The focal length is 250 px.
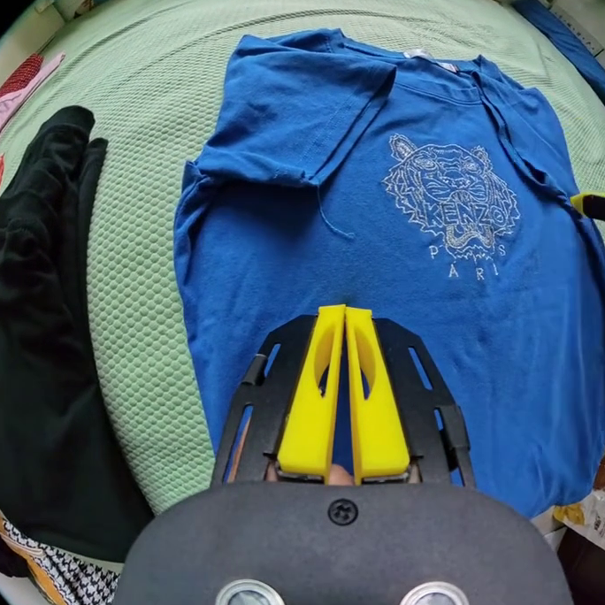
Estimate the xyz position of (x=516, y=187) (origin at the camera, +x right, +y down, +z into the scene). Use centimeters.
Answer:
(19.4, -11.6, 16.3)

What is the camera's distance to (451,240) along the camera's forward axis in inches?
6.31

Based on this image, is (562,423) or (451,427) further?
(562,423)

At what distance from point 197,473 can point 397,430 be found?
0.554 feet

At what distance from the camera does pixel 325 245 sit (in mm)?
161

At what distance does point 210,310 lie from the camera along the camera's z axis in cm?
15.5

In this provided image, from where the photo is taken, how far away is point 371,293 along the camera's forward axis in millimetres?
159

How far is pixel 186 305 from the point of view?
0.155m

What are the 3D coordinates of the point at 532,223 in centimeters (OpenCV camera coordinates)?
(20.6, -8.0, 15.8)

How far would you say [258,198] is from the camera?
161 millimetres

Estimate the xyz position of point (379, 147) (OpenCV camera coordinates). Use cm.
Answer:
(5.5, -12.3, 16.7)

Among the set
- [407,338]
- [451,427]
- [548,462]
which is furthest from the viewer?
[548,462]

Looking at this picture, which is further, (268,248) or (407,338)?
(268,248)

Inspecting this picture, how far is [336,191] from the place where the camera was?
164 mm

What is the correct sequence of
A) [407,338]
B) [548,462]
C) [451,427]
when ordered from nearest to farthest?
[451,427] → [407,338] → [548,462]

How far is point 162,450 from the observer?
0.154 meters

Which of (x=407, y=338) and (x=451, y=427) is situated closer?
(x=451, y=427)

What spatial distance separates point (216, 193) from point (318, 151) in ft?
0.255

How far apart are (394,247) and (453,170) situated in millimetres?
96

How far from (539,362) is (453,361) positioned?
3.73 inches

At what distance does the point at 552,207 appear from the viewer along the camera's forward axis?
6.19 inches

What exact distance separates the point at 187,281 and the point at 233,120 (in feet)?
0.390

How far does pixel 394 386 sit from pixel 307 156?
6.34 inches
